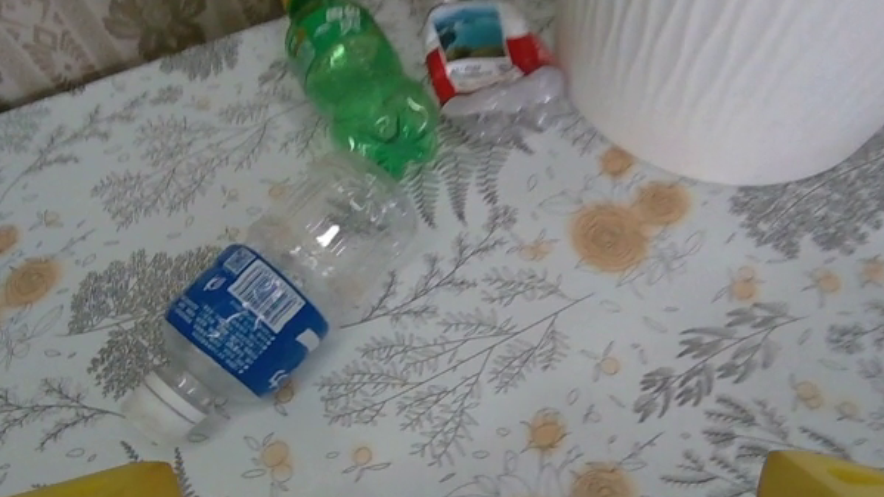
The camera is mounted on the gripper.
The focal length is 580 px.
From the camera's view, to sweep the green bottle at x=353, y=83 away from the gripper, do you sweep to the right?
Answer: No.
If a robot sorting these two by position mixed up its rule and ordered them right-to-left instead of left-to-right, which comes first, the blue label at x=279, y=297 or the red-labelled bottle at x=478, y=46?
Answer: The red-labelled bottle.
Which way should a wrist camera swing, right or left, to re-center its view from the blue label at x=279, y=297 to the red-labelled bottle at x=478, y=46?
Answer: Right.
